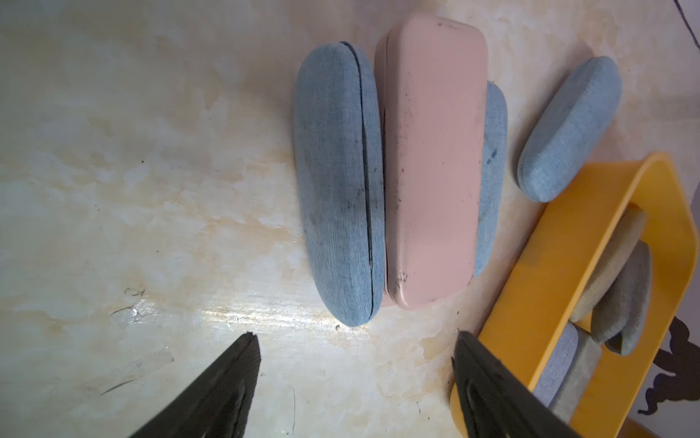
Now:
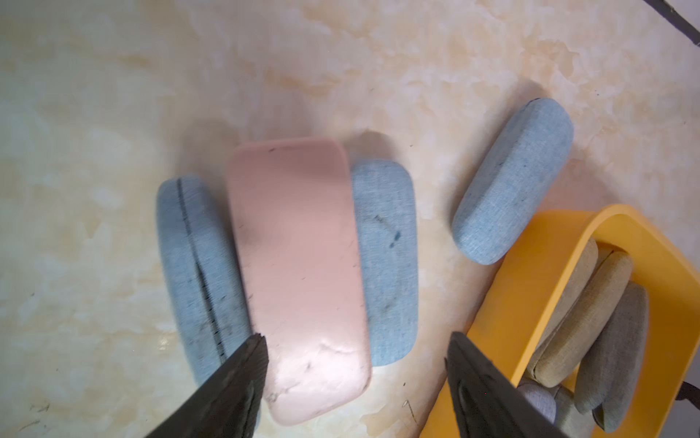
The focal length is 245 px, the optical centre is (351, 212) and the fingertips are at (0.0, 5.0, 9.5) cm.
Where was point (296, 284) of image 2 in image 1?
[436, 167]
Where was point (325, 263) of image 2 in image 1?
[460, 152]
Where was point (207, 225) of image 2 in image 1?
[373, 89]
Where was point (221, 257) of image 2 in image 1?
[378, 127]
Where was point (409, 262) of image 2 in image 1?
[498, 182]
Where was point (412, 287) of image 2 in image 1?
[497, 206]
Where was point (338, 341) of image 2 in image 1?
[458, 233]
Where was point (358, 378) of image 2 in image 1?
[466, 273]
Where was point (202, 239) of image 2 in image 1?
[369, 101]
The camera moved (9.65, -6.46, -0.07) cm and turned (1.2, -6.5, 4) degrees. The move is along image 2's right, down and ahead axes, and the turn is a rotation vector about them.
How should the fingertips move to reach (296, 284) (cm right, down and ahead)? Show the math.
In image 1: (436, 167)
Lens distortion: small
Without the rotation = (436, 167) rotated by (-1.2, 6.5, -4) degrees = (465, 163)
Disparity in x = 465 - 296 = 169 px
Pixels from centre = 465 - 351 = 114 px
Depth = (focal length * move right - pixels from centre * move ahead) / disparity = (245 * 9.65 - 114 * (-0.07)) / 169 = (2364.25 - (-7.98)) / 169 = 2372.23 / 169 = 14.0 cm
Right of the camera ≈ -3.1 cm
Down from the camera ≈ 3.8 cm
Offset = (right, down, depth) - fingertips = (-3.1, 3.8, 14.0) - (0.0, 5.0, 9.5) = (-3.1, -1.2, 4.5) cm
Between the fingers? no
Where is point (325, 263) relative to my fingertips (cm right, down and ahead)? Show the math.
In image 1: (460, 152)
Lens distortion: small
Without the rotation = (460, 152) rotated by (-1.2, 6.5, -4) degrees = (490, 145)
Disparity in x = 490 - 325 = 165 px
Pixels from centre = 490 - 351 = 139 px
Depth = (focal length * move right - pixels from centre * move ahead) / disparity = (245 * 9.65 - 139 * (-0.07)) / 165 = (2364.25 - (-9.73)) / 165 = 2373.98 / 165 = 14.4 cm
Right of the camera ≈ -1.5 cm
Down from the camera ≈ 2.8 cm
Offset = (right, down, depth) - fingertips = (-1.5, 2.8, 14.4) - (0.0, 5.0, 9.5) = (-1.5, -2.2, 4.9) cm
Between the fingers? no
